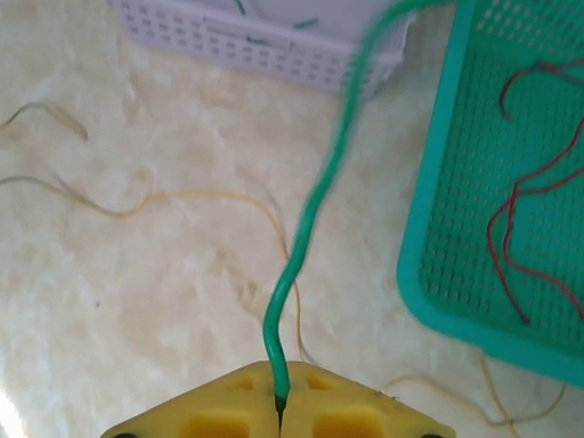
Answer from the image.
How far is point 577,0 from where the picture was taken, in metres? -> It's 0.405 metres away.
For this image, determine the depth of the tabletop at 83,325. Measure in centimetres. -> Its depth is about 33.4 centimetres.
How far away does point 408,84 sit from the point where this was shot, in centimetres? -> It's about 43.7 centimetres away.
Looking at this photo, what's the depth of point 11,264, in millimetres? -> Close to 340 millimetres.
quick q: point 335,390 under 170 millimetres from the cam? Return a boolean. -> True
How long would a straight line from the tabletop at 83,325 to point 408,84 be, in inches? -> The distance is about 14.1 inches.
